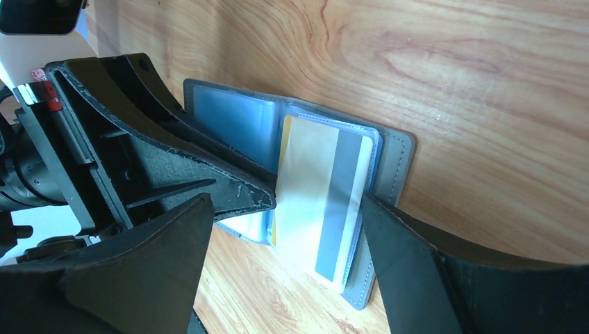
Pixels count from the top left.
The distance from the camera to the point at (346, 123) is 14.6 cm.
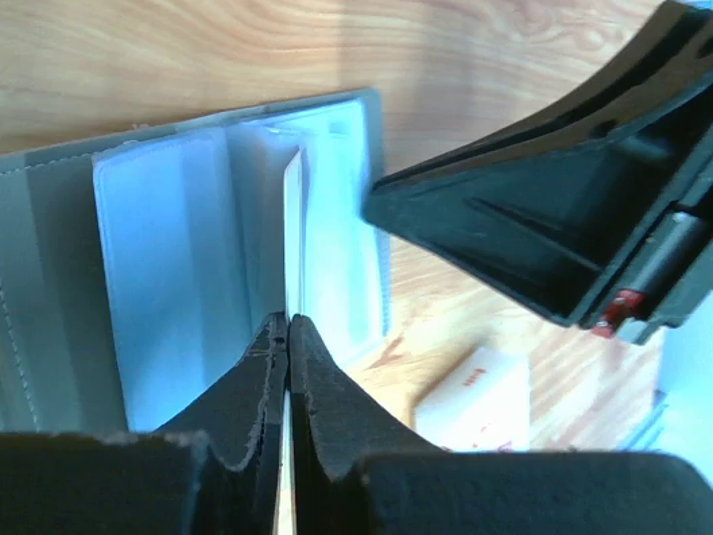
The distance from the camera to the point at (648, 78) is 19.4 cm.
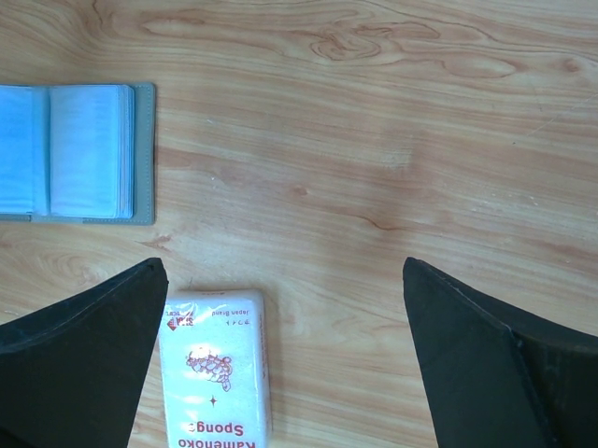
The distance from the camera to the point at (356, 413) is 27.9 cm.
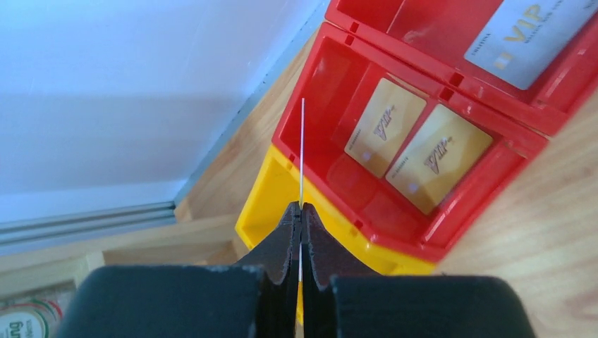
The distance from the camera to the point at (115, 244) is 31.4 cm.
